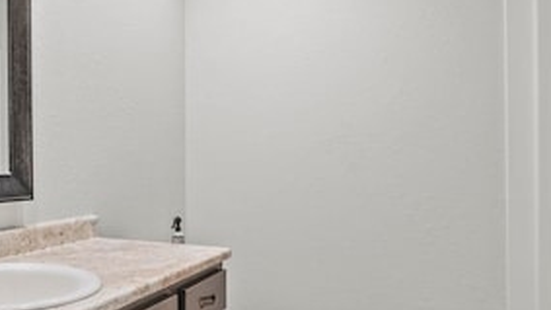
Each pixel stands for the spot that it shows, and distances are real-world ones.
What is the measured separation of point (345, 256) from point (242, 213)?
1.73ft

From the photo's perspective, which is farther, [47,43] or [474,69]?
[474,69]

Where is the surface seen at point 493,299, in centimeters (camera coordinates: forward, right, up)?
(250, 85, -60)

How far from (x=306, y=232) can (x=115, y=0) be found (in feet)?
4.56

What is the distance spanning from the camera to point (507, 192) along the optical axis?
249 centimetres

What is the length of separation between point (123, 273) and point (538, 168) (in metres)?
1.79

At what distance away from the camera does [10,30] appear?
1.58 meters

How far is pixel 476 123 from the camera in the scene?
99.6 inches

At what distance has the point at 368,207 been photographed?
2618 millimetres

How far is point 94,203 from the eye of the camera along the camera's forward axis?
6.62ft

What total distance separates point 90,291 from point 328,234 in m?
1.67

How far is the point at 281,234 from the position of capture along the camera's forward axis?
271 cm

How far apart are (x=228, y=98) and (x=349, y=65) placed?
596 mm

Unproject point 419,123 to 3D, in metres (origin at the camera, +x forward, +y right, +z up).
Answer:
(2.58, 0.59, 0.13)

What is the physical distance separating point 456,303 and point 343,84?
41.6 inches

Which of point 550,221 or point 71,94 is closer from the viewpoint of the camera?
point 71,94

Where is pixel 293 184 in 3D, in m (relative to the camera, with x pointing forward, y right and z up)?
(2.70, 0.06, -0.14)

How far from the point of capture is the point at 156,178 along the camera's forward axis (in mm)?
2540

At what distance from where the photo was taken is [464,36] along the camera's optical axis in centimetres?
255

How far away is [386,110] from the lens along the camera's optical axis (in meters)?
2.61
